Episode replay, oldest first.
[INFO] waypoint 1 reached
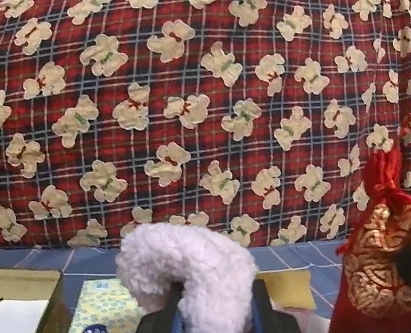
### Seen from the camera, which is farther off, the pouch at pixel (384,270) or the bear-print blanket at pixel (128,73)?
The bear-print blanket.

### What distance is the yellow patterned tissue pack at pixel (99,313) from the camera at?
Around 21.1 cm.

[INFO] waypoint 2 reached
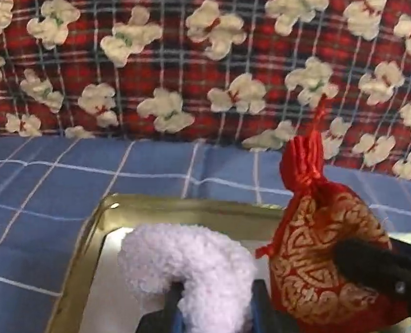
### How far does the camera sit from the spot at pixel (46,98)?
Around 40.0 cm.

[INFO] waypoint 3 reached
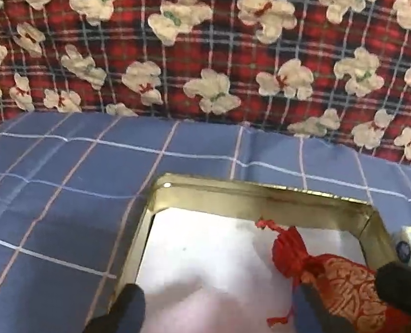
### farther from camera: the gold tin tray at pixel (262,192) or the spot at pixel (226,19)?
The spot at pixel (226,19).

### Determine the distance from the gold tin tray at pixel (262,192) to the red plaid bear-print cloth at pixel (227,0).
Around 23.1 cm.

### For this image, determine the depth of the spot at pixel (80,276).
Around 21.4 cm.

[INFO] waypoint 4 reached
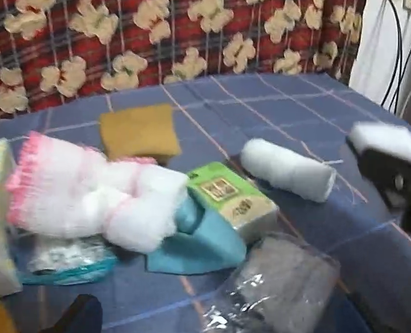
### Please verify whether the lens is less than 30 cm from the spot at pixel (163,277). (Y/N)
Y.

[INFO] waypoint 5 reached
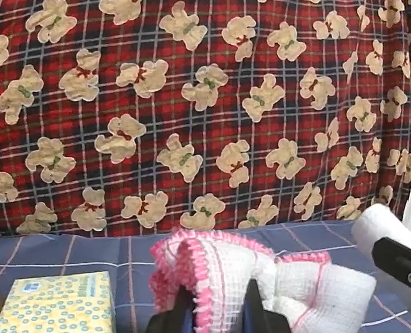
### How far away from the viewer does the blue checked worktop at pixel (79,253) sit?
Around 37.6 cm.

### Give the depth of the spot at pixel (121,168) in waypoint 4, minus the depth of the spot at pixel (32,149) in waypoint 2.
-23.8 cm.

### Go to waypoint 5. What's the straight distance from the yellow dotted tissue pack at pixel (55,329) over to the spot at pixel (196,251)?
Around 13.1 cm.

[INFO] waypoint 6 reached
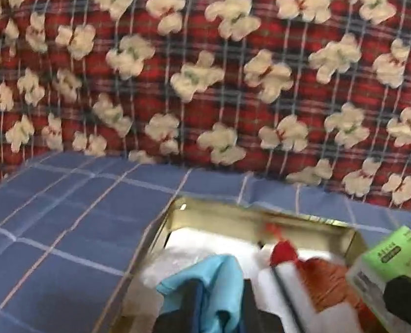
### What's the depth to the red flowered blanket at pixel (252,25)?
Around 38.8 cm.

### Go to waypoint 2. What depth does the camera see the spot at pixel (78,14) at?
Around 32.2 cm.

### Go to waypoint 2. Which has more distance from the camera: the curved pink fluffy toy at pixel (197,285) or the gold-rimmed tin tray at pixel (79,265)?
The gold-rimmed tin tray.

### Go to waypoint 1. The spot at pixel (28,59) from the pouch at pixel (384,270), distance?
Around 53.6 cm.

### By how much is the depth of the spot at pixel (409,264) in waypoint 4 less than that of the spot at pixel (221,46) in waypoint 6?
22.9 cm.

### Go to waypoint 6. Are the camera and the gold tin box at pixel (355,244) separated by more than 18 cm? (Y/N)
Y.

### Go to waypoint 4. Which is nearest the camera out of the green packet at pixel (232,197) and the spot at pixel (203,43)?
The green packet at pixel (232,197).

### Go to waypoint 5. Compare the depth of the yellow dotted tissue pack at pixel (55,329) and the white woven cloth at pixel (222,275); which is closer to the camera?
The white woven cloth.

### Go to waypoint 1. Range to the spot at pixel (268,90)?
Around 52.0 cm.

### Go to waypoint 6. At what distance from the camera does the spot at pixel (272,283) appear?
Around 18.1 cm.

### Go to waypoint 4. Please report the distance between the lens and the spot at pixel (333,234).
Around 20.7 cm.

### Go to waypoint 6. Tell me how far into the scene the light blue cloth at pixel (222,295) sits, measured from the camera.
Around 9.6 cm.

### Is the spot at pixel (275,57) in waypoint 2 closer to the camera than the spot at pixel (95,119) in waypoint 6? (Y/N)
Y.

